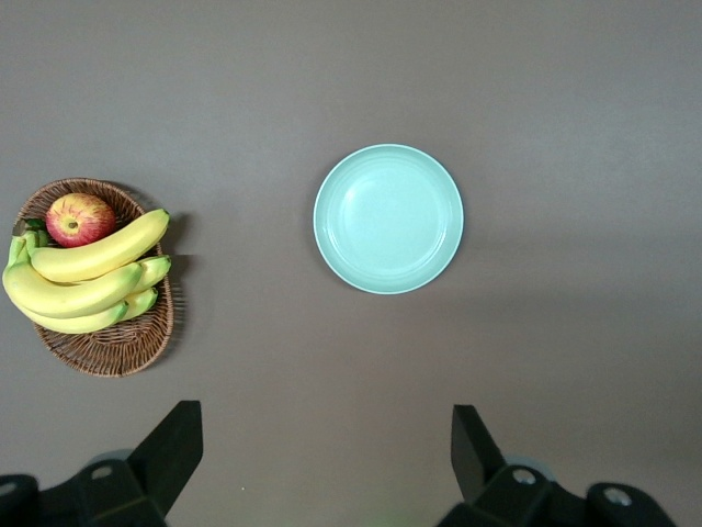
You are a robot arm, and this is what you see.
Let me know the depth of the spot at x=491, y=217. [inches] 23.0 inches
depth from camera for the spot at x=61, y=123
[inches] 22.6 inches
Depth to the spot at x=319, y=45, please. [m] 0.551 metres
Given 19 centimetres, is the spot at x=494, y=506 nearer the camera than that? Yes
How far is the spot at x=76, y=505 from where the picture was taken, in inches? 3.8 inches
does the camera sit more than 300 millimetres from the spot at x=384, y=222 Yes
